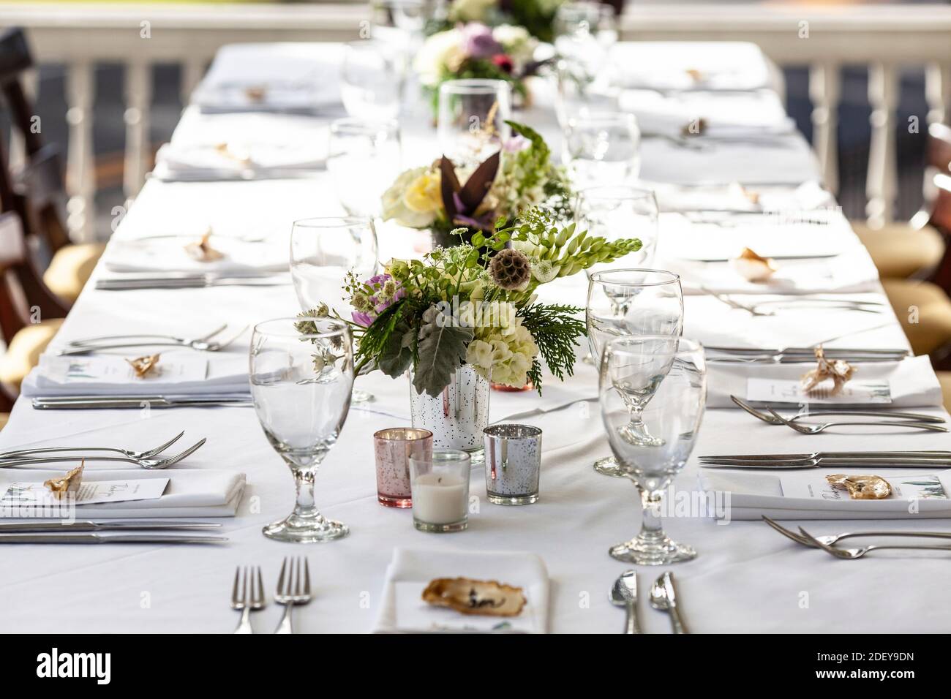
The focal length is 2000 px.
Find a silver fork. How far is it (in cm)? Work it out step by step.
Location: (832, 411)
Opposite edges: (729, 398), (942, 418)
Span in pixels = sqrt((942 - 729)^2 + (418 - 398)^2) = 214 px
Actual span ≈ 19.0 cm
Distance from the camera = focal length * actual span / span in pixels = 2000 * 19.0 / 214 = 177.6 cm
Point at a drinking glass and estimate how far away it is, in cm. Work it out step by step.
Location: (662, 418)
Opposite edges: (650, 565), (652, 335)
Span in pixels = sqrt((652 - 650)^2 + (565 - 335)^2) = 230 px
Actual span ≈ 17.2 cm
Distance from the camera = focal length * actual span / span in pixels = 2000 * 17.2 / 230 = 149.6 cm
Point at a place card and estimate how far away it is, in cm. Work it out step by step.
Location: (840, 495)
Opposite edges: (780, 485), (944, 487)
Span in pixels = sqrt((944 - 780)^2 + (487 - 485)^2) = 164 px
Actual span ≈ 13.1 cm
Distance from the camera = focal length * actual span / span in pixels = 2000 * 13.1 / 164 = 159.8 cm
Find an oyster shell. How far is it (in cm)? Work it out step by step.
Location: (475, 597)
Opposite edges: (423, 591), (524, 602)
Span in pixels = sqrt((524 - 423)^2 + (602 - 591)^2) = 102 px
Actual span ≈ 7.2 cm
Distance from the camera = focal length * actual span / span in pixels = 2000 * 7.2 / 102 = 141.2 cm
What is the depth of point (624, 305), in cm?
170.5
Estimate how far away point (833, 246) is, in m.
2.312
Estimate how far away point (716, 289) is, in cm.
215.6
